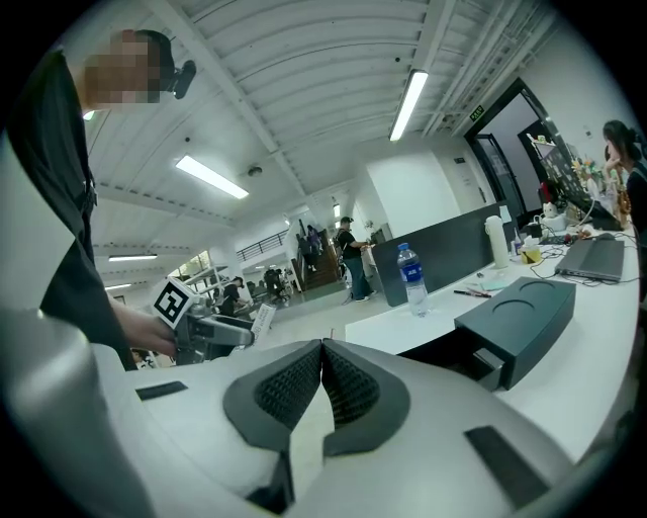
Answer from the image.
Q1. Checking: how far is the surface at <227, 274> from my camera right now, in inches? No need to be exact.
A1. 137 inches

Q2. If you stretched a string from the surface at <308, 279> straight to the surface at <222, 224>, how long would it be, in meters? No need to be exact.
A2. 2.48 meters

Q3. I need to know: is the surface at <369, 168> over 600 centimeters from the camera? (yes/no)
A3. No

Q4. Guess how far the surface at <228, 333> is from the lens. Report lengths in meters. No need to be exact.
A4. 0.20 meters

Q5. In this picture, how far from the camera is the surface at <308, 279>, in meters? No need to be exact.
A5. 3.75 meters

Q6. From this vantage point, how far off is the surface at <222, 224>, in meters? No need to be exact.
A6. 3.16 meters

